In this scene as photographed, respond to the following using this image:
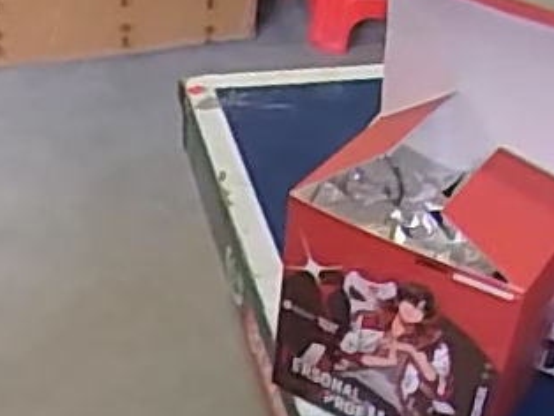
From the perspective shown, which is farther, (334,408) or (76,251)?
(76,251)

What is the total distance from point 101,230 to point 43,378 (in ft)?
1.437

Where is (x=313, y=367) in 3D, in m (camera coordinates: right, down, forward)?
(0.017, 0.073, 0.475)

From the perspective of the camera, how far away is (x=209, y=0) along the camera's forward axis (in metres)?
2.450

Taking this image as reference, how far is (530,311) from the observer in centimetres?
40.9

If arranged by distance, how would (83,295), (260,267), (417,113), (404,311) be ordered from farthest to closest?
(83,295), (260,267), (417,113), (404,311)

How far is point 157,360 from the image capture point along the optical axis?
1.695 m

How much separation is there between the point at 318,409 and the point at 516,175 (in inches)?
5.63

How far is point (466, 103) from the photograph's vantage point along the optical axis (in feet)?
1.509

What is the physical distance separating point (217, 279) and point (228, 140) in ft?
3.816

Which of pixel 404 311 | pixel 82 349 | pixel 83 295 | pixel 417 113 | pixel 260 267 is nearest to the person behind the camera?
pixel 404 311

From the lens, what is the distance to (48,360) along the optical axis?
1.488m

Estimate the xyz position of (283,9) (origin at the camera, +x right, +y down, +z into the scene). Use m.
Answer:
(0.015, -0.495, 2.630)

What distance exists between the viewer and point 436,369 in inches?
17.13

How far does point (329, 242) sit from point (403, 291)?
3.7 centimetres

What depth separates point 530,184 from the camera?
0.446 meters

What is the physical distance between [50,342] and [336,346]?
44.14 inches

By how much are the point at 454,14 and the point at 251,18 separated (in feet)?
7.272

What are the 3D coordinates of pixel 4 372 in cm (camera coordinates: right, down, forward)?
(-39.7, 24.0, 149.7)

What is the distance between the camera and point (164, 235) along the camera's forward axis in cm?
187.1

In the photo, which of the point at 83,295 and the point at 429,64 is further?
the point at 83,295

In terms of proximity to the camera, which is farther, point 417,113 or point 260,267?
point 260,267

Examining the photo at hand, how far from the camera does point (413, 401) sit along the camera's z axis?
0.451 m
